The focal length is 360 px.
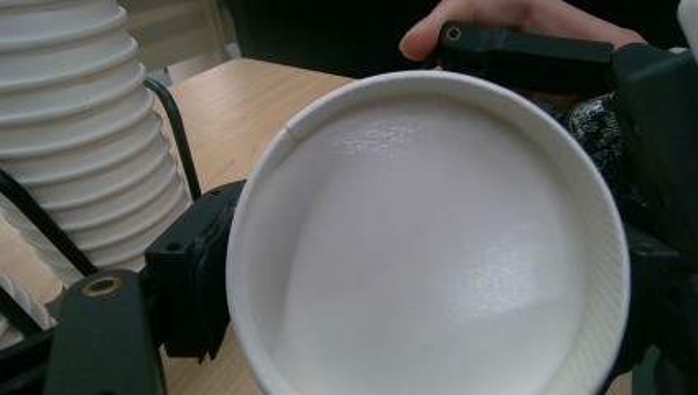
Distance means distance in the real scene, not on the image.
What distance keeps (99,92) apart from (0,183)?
0.177 ft

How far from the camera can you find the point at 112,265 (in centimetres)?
19.6

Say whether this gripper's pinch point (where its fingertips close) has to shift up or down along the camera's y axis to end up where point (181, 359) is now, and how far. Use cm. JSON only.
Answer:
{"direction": "down", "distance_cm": 8.8}

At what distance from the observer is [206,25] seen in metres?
1.757

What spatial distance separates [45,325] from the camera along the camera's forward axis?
0.601ft

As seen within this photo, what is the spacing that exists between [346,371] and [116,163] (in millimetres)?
156

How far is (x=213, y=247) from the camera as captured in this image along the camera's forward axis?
0.253ft

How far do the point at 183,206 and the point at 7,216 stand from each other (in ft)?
0.263

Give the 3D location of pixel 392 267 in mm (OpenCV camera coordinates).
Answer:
(10, 15, 78)

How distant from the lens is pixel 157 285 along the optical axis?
7.1cm

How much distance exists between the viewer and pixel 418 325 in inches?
2.99

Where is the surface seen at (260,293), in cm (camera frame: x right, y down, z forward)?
(-1.9, 2.1, 7.7)

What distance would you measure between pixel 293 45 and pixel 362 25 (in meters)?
0.365

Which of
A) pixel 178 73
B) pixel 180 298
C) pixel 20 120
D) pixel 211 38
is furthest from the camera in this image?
pixel 178 73

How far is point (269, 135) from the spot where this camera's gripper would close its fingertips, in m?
0.324

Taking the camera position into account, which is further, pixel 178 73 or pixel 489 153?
pixel 178 73

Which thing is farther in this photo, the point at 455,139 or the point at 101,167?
the point at 101,167

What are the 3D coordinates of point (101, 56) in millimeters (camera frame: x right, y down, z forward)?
(-107, -61, 153)

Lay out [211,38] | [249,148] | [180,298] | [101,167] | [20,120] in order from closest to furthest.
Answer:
[180,298]
[20,120]
[101,167]
[249,148]
[211,38]

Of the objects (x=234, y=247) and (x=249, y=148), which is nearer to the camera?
(x=234, y=247)

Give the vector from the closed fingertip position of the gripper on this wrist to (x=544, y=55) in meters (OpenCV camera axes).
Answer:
(0.068, -0.064, 0.028)

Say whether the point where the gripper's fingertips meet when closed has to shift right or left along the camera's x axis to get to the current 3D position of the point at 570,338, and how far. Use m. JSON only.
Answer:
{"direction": "right", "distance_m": 0.034}

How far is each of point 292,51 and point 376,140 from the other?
5.110 feet

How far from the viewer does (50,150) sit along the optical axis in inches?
5.92

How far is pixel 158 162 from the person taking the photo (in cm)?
19.5

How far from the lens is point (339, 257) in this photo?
8.0 cm

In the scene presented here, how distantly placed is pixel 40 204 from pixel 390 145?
0.563ft
